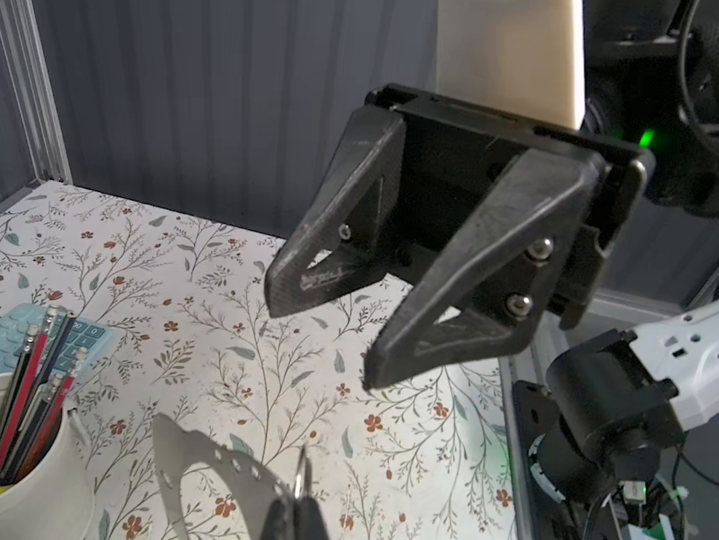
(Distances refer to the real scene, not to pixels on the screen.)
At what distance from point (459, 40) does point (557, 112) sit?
39 millimetres

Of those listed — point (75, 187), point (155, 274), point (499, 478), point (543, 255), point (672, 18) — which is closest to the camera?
point (543, 255)

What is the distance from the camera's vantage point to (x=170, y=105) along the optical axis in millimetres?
633

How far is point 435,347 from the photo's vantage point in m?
0.144

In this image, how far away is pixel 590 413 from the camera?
0.380 meters

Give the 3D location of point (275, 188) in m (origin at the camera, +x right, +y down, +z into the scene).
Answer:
(-0.133, -0.117, 0.691)

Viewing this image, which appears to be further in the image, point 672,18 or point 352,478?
point 352,478

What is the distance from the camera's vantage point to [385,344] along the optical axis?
0.121 m

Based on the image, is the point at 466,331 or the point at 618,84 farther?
the point at 618,84

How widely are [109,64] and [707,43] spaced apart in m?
0.673

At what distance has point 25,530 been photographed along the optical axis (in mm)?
272

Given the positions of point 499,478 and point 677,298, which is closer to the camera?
point 499,478

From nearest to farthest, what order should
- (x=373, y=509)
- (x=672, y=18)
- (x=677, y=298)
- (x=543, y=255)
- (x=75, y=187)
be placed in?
(x=543, y=255)
(x=672, y=18)
(x=373, y=509)
(x=75, y=187)
(x=677, y=298)

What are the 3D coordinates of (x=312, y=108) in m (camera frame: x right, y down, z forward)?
(-0.066, -0.205, 0.612)

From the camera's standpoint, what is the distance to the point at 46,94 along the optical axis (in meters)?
0.637

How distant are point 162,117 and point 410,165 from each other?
0.592 metres

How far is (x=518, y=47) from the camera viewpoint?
150 millimetres

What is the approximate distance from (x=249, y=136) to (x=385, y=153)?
53.1 centimetres

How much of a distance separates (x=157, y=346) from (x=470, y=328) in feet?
1.374

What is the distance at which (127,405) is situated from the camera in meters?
0.424

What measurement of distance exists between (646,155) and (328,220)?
0.099m

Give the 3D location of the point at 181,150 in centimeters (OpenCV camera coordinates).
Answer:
(-27.9, -17.4, 67.3)

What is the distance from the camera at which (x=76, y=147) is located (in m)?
0.697
